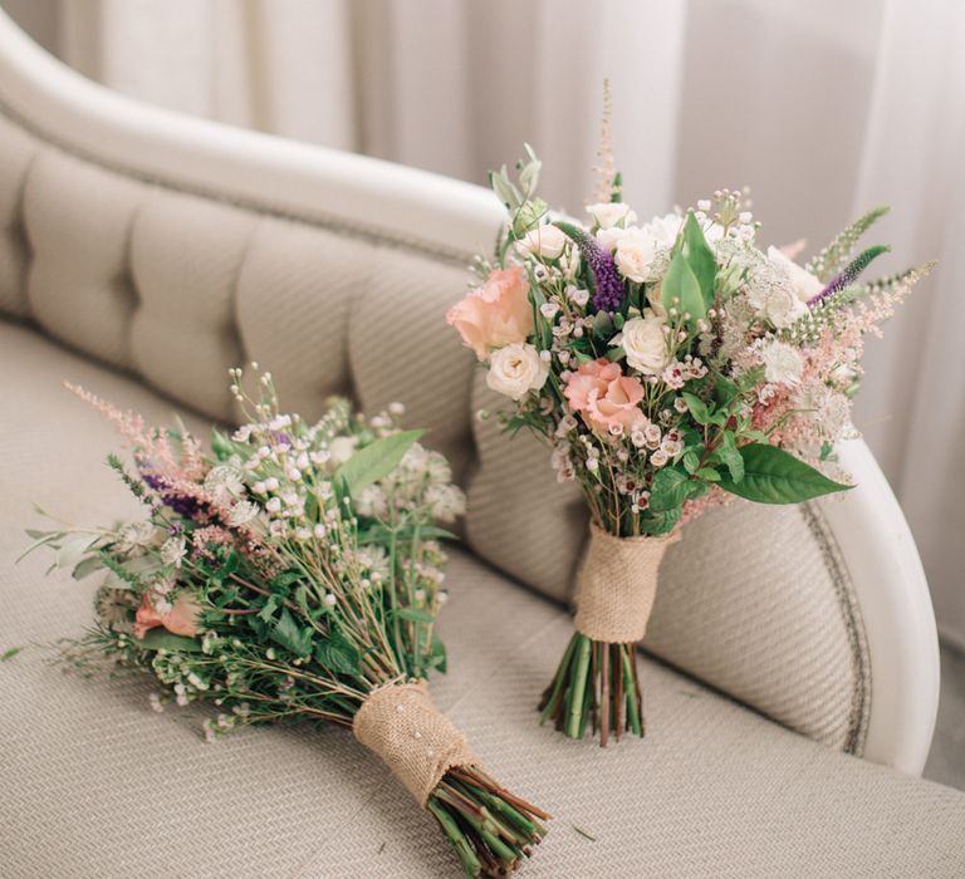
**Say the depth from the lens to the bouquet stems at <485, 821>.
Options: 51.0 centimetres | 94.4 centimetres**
94.4 centimetres

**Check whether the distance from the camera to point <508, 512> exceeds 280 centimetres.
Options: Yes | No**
No

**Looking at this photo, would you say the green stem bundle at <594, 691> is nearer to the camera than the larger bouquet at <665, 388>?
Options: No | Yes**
No

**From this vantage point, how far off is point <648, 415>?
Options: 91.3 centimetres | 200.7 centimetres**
91.3 centimetres

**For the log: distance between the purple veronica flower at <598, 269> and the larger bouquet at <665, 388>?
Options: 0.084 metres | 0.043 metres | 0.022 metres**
0.084 metres

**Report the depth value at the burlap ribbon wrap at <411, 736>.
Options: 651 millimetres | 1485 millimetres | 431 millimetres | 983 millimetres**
983 millimetres

